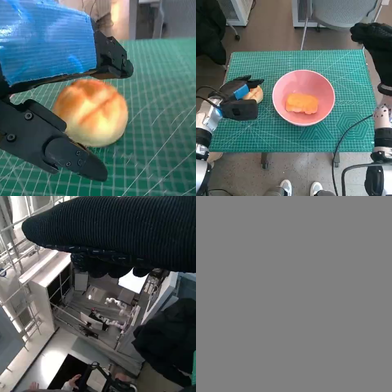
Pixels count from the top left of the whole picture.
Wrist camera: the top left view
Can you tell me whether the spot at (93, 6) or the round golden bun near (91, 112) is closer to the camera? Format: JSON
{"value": "round golden bun near (91, 112)"}
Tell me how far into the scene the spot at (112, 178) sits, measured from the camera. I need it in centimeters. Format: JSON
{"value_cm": 14}
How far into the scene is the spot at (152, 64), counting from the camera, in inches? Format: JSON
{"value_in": 11}
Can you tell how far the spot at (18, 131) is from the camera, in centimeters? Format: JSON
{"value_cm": 7}
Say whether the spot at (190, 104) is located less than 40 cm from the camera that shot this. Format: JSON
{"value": true}
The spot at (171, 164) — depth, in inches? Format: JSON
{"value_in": 6}
